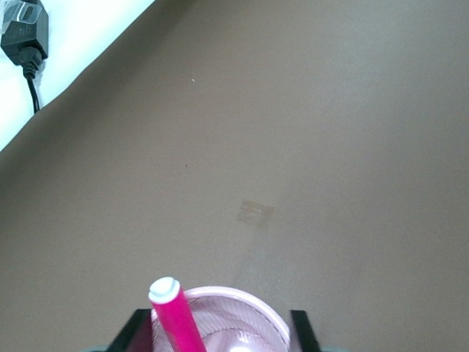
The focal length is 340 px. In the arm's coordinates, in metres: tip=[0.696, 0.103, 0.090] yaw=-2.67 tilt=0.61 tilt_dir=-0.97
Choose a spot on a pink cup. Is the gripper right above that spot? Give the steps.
Pink cup: at (261, 311)
Going straight down, the gripper lands at: (240, 345)
Offset right in the picture ≈ 0.020 m
Offset up in the picture ≈ 0.007 m
Picture right, in the arm's axes = (cos(yaw), sin(yaw)) = (cos(-2.67), sin(-2.67)) = (-0.891, -0.454)
Picture up, in the arm's axes = (-sin(yaw), cos(yaw)) = (0.454, -0.891)
Move = offset right × picture right + offset up × picture up = 0.020 × (-0.891, -0.454) + 0.007 × (0.454, -0.891) = (-0.015, -0.015) m
Target = tip + move = (0.696, 0.103) + (-0.015, -0.015) = (0.681, 0.088) m
Distance to move = √((-0.015)² + (-0.015)²) = 0.021 m
Lined up (within 0.02 m)? 0.021 ≥ 0.02, so no
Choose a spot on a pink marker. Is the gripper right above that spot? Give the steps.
Pink marker: at (188, 346)
Going straight down, the gripper lands at: (240, 345)
Offset right in the picture ≈ -0.018 m
Offset up in the picture ≈ -0.008 m
Picture right, in the arm's axes = (cos(yaw), sin(yaw)) = (cos(-2.67), sin(-2.67)) = (-0.891, -0.454)
Picture up, in the arm's axes = (-sin(yaw), cos(yaw)) = (0.454, -0.891)
Move = offset right × picture right + offset up × picture up = -0.018 × (-0.891, -0.454) + (-0.008) × (0.454, -0.891) = (0.012, 0.015) m
Target = tip + move = (0.696, 0.103) + (0.012, 0.015) = (0.708, 0.118) m
Distance to move = √(0.012² + 0.015²) = 0.019 m
Lined up (within 0.02 m)? 0.019 < 0.02, so yes
